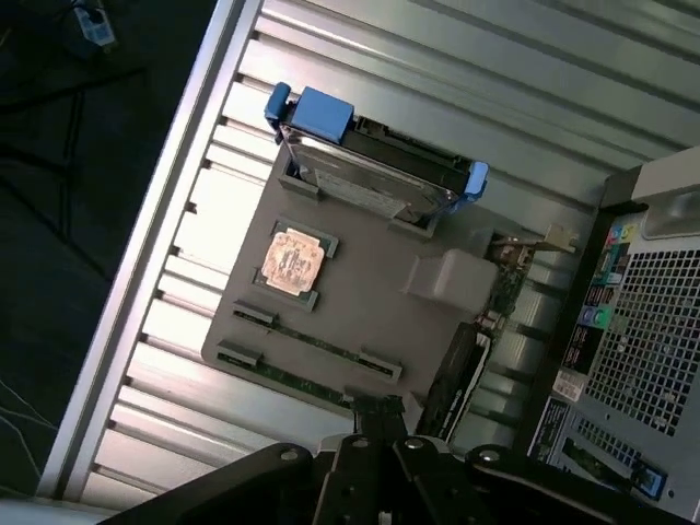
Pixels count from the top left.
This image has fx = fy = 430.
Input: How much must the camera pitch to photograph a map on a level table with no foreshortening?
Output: 1°
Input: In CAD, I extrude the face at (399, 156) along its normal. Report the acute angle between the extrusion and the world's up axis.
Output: 3°
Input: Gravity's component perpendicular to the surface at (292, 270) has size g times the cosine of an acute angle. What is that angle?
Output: 2°
